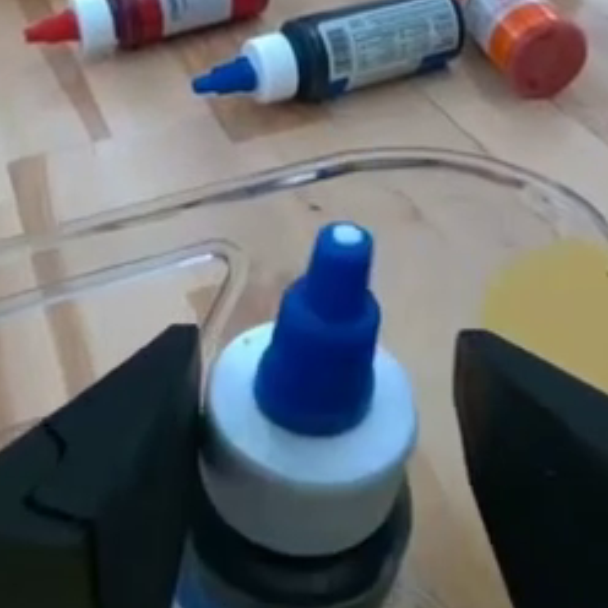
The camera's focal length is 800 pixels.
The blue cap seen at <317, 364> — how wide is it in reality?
0.011 m wide.
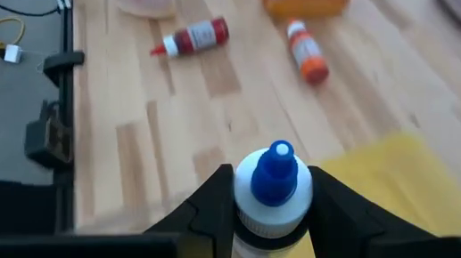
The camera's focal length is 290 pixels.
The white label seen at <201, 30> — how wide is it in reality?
0.037 m wide.
